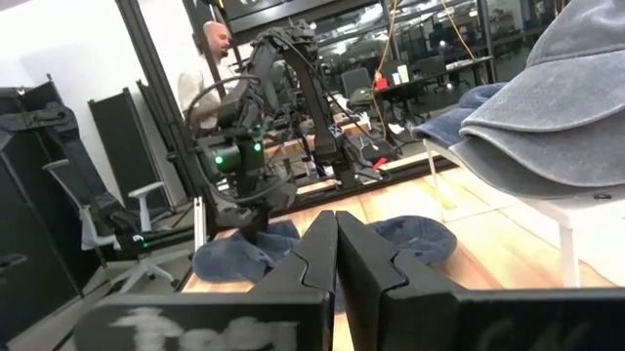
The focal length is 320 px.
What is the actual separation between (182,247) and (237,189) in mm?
386

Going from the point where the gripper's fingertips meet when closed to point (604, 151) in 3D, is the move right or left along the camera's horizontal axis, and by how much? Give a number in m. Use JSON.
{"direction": "right", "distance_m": 0.174}

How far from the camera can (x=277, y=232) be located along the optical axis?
639mm

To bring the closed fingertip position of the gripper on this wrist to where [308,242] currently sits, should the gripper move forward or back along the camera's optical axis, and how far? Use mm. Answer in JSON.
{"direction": "back", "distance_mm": 29}

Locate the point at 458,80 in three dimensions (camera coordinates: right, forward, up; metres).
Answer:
(1.971, 4.241, 1.285)

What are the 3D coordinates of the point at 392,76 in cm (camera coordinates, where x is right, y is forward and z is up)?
(108.5, 427.9, 134.4)

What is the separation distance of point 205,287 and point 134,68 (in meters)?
3.71

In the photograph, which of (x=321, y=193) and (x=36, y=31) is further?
(x=36, y=31)

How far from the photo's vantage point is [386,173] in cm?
83.1

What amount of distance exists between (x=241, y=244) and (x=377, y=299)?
0.57m

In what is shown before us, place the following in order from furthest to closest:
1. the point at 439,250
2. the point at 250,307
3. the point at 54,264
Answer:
1. the point at 54,264
2. the point at 439,250
3. the point at 250,307

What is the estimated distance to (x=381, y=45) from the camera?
419.8 cm

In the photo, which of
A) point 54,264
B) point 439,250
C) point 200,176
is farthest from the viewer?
point 54,264

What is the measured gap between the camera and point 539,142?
216 millimetres

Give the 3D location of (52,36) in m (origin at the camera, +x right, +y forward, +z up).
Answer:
(-2.704, 3.274, 1.455)

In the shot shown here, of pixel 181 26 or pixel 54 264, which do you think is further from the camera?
pixel 181 26

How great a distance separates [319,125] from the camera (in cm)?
75.8

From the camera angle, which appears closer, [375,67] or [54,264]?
[54,264]

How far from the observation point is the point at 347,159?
0.80 metres

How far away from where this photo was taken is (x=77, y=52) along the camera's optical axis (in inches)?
132.24

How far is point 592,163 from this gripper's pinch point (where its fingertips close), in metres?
0.20

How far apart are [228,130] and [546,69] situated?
1.424 feet

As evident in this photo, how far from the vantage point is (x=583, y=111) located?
7.84 inches

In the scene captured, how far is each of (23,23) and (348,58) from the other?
3.57 meters

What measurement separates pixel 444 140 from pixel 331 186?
0.52 meters

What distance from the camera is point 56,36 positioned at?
10.781 ft

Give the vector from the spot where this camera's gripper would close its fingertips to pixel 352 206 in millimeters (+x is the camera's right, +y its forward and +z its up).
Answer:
(84, 635, -52)
